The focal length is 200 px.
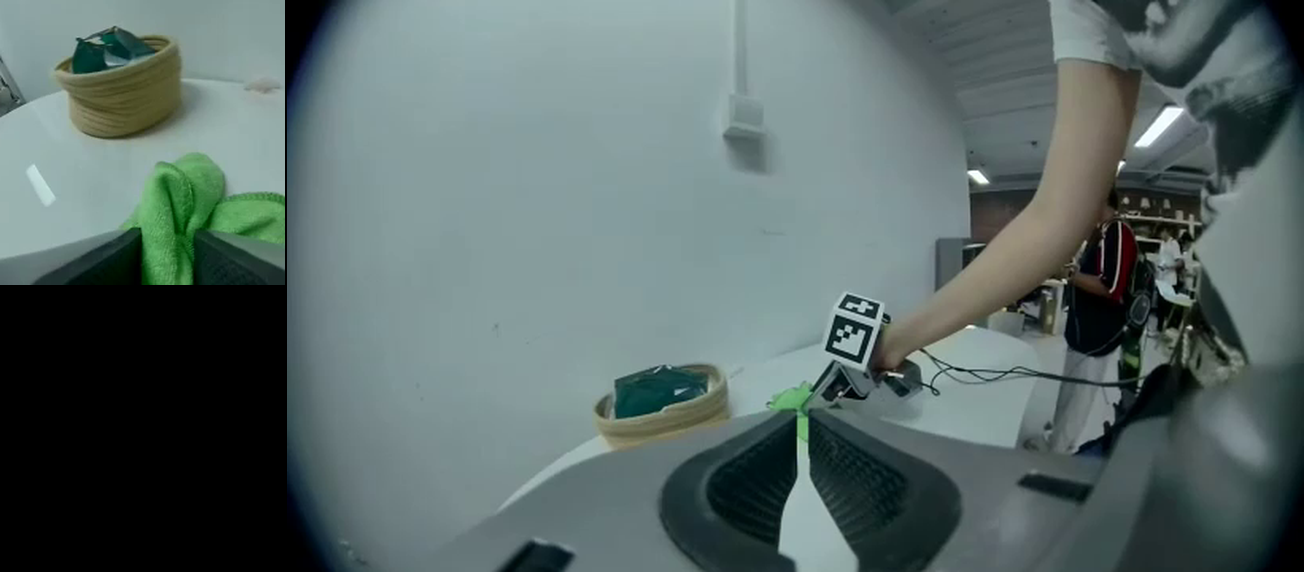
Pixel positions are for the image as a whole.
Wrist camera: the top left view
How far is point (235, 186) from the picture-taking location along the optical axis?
0.14m

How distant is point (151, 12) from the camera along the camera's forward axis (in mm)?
288

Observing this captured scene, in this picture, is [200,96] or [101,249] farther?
[200,96]

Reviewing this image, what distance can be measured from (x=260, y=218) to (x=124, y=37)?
24.2cm

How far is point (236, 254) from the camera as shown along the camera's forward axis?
2.72 inches

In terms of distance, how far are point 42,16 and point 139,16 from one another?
1.772 ft

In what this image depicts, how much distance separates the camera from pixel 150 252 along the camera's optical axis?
0.318 feet

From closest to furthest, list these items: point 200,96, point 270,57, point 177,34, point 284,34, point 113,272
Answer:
1. point 113,272
2. point 284,34
3. point 270,57
4. point 200,96
5. point 177,34

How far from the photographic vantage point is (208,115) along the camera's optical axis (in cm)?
22.3

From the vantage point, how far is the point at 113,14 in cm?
35.6

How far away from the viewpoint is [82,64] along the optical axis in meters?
0.28

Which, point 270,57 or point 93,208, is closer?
point 93,208

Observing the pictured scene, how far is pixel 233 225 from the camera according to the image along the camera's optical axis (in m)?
0.11

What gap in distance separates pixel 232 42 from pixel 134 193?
0.735 ft

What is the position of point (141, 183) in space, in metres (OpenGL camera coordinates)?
(-0.002, -0.037, -0.179)

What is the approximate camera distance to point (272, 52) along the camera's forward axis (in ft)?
0.63

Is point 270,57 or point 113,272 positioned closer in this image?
point 113,272

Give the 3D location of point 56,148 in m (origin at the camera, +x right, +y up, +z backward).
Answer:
(-0.123, -0.010, -0.272)

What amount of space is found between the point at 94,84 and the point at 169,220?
0.15 metres

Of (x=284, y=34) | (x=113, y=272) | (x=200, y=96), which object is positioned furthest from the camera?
(x=200, y=96)

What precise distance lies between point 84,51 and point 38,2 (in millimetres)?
554

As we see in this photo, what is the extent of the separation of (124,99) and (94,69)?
0.09 metres

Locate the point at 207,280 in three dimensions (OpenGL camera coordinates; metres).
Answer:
(0.030, -0.068, -0.082)
